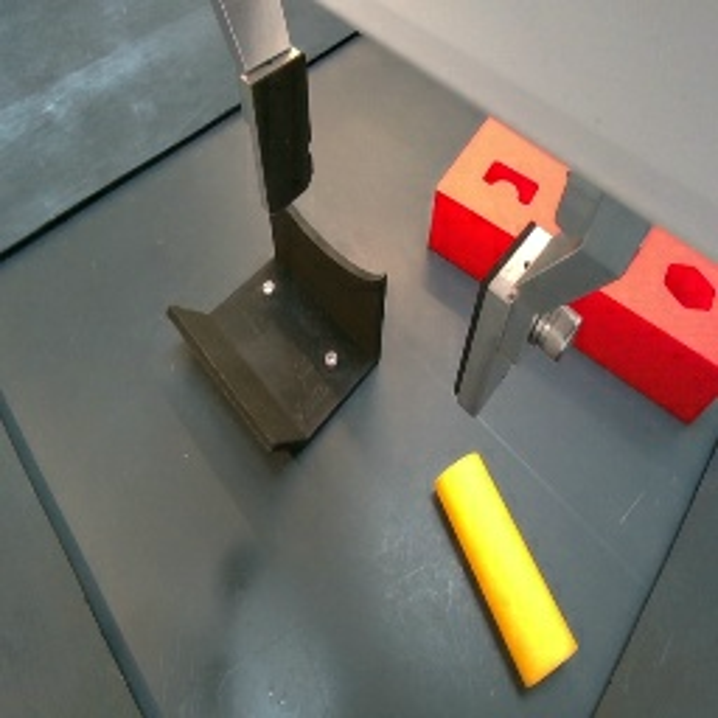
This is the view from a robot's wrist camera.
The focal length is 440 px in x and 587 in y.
How far back from the lens is point <469, 539> (millimeters)? Its depth is about 267 millimeters.
Please compare point <374, 214> and the fixture at <293, 337> and say which is nearer to the camera. That's the fixture at <293, 337>.
Distance of point <49, 77> from the lens (millimeters)? The camera is 396 millimeters from point <49, 77>.
is point <579, 696> closer than 200 millimeters to the camera no
How far into the scene is point <88, 203>, counting from the camera (millimeters)? About 419 millimeters.
Estimate the distance between the camera and point <63, 265>. Measure in millimeters. I'd estimate 385 millimeters.
How far off is point <29, 349> from whoever took this picture (millimeters)? Point <29, 349> sits about 346 millimeters away.
